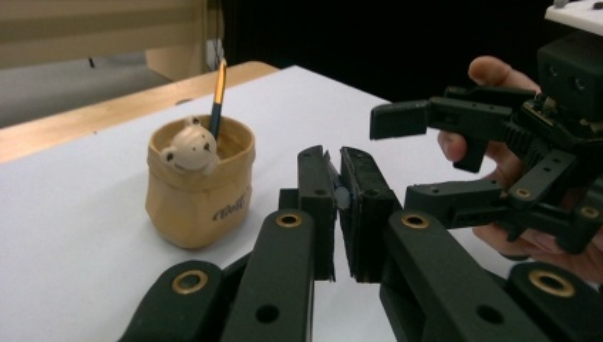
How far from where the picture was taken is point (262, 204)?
294 millimetres

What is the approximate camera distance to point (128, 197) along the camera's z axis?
0.898 feet

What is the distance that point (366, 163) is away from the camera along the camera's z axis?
9.9cm

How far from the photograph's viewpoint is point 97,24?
1332mm

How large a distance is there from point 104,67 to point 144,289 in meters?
2.351

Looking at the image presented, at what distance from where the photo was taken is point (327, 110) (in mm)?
478

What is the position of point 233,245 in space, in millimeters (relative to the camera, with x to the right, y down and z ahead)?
(-55, 61, 251)

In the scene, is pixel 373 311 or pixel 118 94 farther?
pixel 118 94

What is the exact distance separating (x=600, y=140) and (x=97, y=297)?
299 millimetres

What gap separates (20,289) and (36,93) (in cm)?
201.9

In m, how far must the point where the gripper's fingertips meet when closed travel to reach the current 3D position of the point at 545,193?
0.104

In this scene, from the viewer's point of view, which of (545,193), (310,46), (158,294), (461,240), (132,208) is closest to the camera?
(158,294)

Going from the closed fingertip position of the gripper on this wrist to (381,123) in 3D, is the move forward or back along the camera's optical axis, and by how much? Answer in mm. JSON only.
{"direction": "forward", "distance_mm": 97}

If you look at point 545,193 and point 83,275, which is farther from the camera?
point 83,275

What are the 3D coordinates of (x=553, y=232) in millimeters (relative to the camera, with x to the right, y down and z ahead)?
(108, 27, 132)

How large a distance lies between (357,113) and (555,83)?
324 mm

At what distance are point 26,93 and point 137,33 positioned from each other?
0.766 m

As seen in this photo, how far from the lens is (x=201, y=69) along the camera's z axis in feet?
6.031

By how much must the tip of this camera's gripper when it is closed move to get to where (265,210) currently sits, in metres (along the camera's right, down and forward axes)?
(-0.044, 0.034, 0.178)

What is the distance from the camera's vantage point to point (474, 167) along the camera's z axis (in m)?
0.209

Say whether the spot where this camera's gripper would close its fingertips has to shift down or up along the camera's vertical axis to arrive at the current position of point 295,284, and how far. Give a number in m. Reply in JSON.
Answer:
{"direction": "down", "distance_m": 0.018}

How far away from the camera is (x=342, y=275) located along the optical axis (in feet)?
0.802

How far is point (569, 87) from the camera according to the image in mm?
163

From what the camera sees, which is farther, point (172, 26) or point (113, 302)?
point (172, 26)

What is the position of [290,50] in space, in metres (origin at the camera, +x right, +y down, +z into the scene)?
(-0.046, -0.520, 1.331)

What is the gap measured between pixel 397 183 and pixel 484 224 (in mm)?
216

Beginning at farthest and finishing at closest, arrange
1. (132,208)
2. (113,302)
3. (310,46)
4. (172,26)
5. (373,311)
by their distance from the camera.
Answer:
(172,26) > (310,46) > (132,208) > (373,311) > (113,302)
